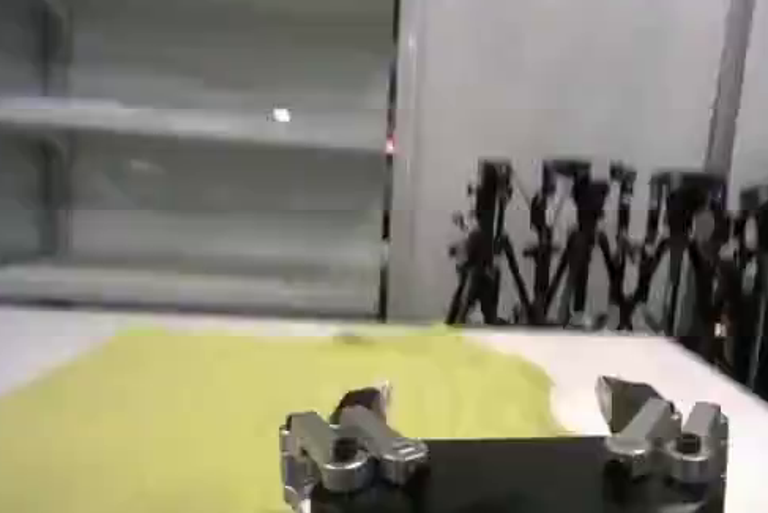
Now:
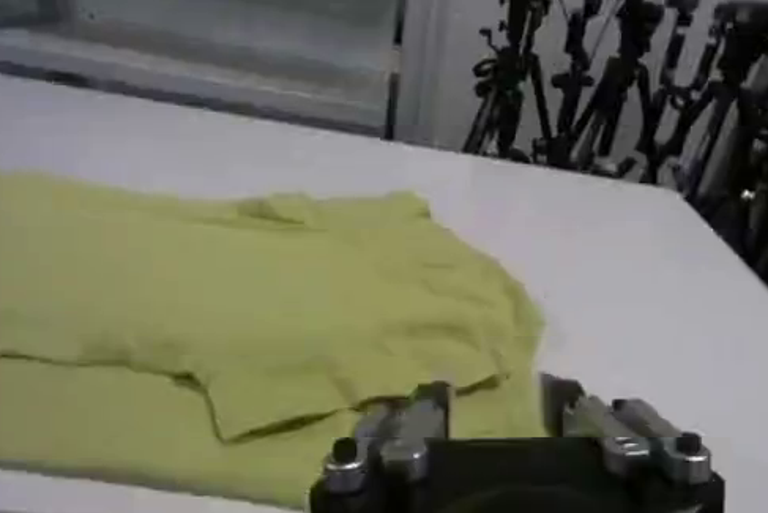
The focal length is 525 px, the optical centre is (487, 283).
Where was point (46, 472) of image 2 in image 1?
out of view
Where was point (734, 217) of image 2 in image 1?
[710, 352]
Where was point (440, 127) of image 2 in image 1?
[420, 305]
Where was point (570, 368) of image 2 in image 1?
hidden
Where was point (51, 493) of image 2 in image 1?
out of view
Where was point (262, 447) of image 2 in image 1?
out of view
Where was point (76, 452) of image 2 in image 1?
out of view
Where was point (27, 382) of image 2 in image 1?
out of view
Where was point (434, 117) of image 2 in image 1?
[413, 297]
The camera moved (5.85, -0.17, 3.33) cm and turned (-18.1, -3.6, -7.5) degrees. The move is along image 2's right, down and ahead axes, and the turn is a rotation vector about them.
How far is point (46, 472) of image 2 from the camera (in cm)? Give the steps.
Same point in image 1: out of view, so can't triangulate
Depth by eye ≈ 22.9 cm
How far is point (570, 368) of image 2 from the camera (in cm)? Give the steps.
Same point in image 1: hidden, so can't triangulate
Depth by eye ≈ 35.8 cm
